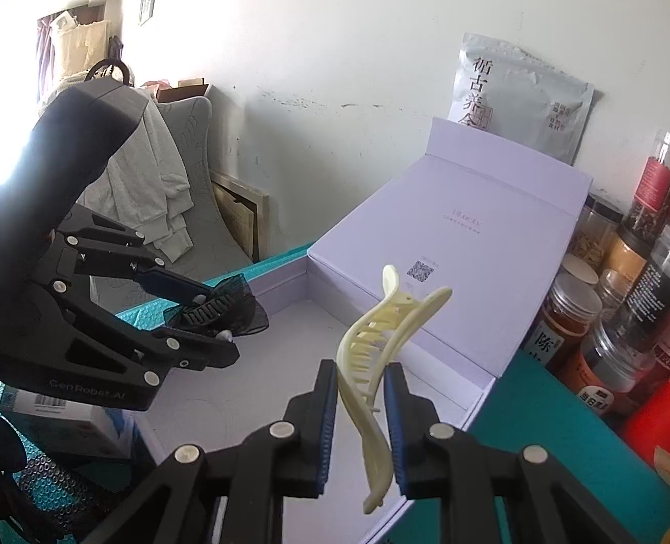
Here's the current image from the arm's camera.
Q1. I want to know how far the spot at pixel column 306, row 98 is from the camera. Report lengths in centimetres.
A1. It's about 60.8 cm away.

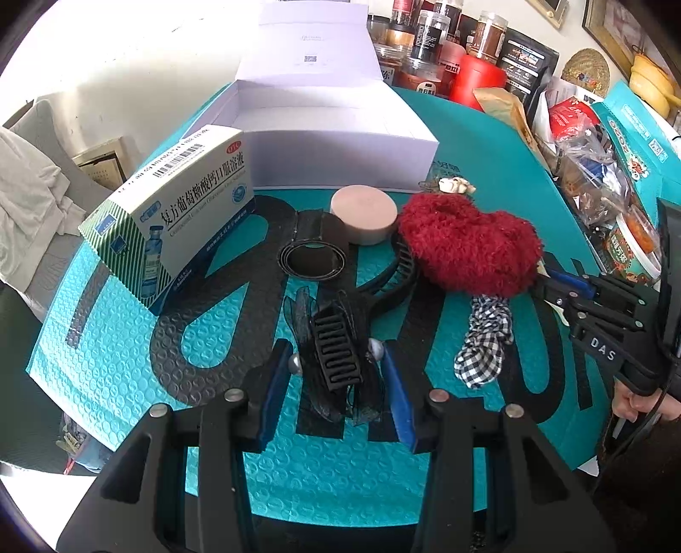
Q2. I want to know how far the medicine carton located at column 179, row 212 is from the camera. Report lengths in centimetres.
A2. It's about 13.3 cm away.

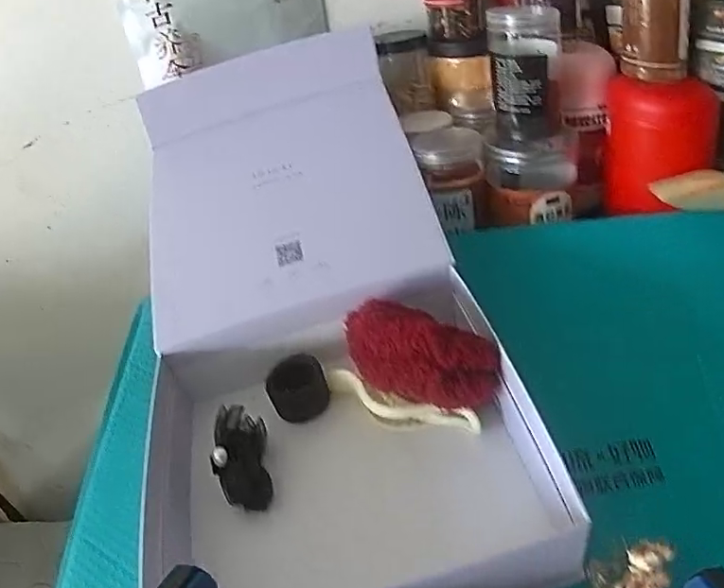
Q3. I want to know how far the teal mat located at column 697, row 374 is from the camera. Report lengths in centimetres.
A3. It's about 35.8 cm away.

